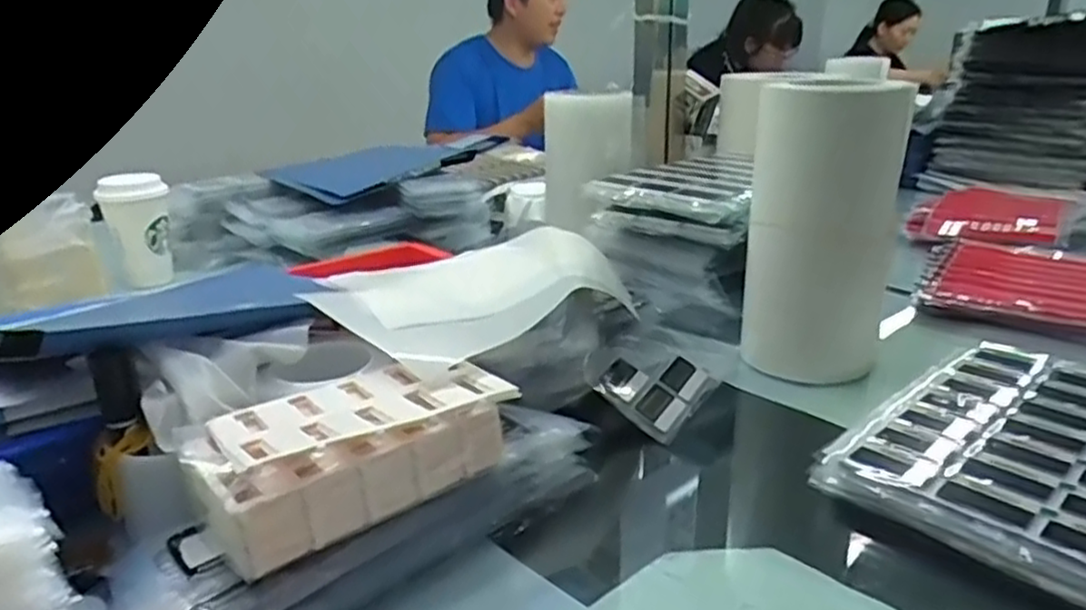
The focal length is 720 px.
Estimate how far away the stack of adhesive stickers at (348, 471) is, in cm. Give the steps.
Edge pixels: (209, 529), (517, 388)
Physical size ~ 22.6 cm
Apparent size = sqrt((517 - 209)**2 + (529 - 388)**2) = 339 px
Depth = focal length * physical size / apparent size = 720 * 22.6 / 339 = 48.0 cm
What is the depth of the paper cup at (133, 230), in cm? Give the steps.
Edge pixels: (131, 172), (138, 288)
Physical size ~ 16.5 cm
Apparent size = sqrt((138 - 131)**2 + (288 - 172)**2) = 116 px
Depth = focal length * physical size / apparent size = 720 * 16.5 / 116 = 102.4 cm
